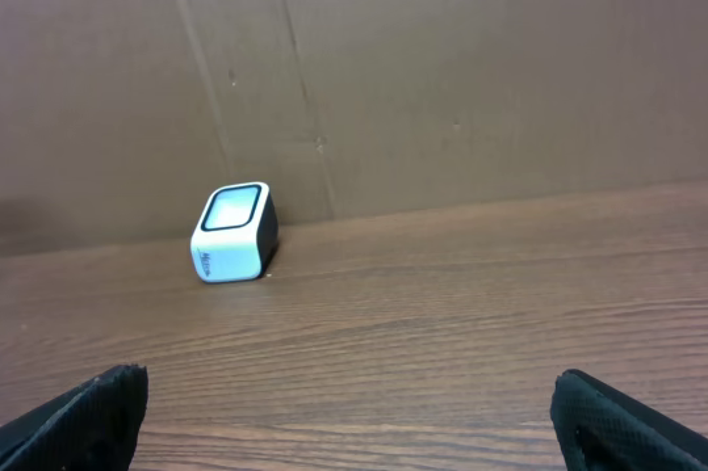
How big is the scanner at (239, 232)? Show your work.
Real size ≈ 10.9 cm
Opposite edges: (193, 232), (277, 232)
Apparent size = 277 - 193 = 84 px
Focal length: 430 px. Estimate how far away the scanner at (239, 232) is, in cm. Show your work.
Depth = focal length · real size / apparent size = 430 · 10.9 / 84 = 55.8 cm
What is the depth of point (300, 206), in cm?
66.1
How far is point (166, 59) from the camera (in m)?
0.59
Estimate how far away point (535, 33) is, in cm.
49.9
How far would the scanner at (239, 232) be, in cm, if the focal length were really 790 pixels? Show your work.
Depth = focal length · real size / apparent size = 790 · 10.9 / 84 = 102.5 cm
